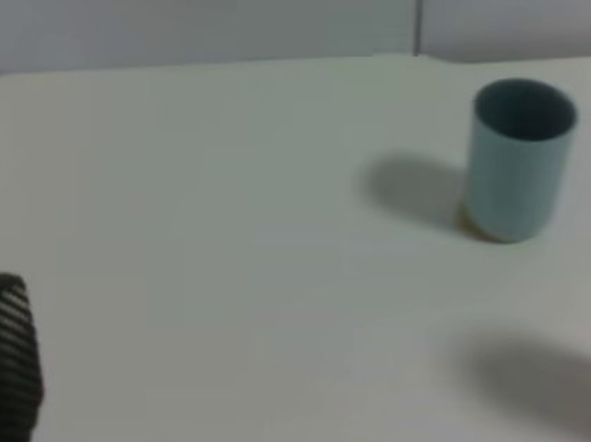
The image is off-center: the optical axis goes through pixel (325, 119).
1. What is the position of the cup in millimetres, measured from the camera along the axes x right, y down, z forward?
(120, 25, 535)
